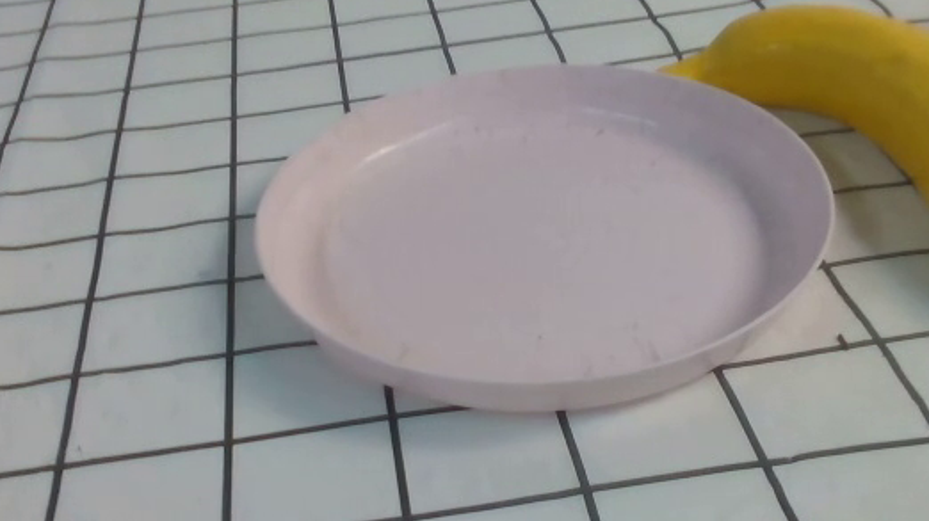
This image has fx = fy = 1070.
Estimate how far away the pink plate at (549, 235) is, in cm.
33.8
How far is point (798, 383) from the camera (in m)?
0.308
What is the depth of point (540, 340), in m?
0.330
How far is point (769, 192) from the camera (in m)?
0.375
